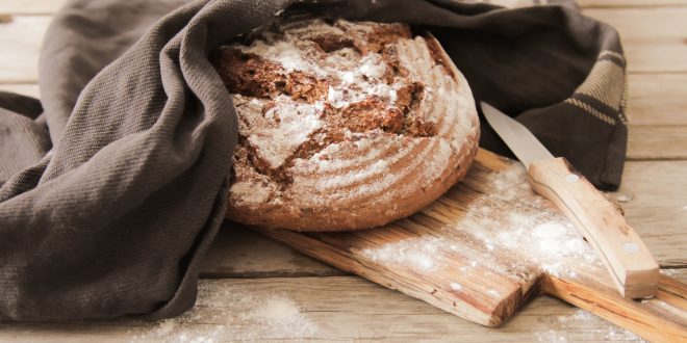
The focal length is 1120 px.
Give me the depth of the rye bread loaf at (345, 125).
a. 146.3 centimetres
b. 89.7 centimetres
b.
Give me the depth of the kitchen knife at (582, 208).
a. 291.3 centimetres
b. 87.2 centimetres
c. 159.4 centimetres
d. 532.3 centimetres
b.
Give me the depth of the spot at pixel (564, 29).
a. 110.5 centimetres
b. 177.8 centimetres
a.
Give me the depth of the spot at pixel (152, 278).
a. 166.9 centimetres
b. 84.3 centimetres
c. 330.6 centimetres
b.
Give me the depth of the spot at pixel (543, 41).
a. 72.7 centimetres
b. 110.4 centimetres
b.
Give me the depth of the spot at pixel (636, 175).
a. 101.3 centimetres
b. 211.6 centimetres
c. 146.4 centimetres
a.
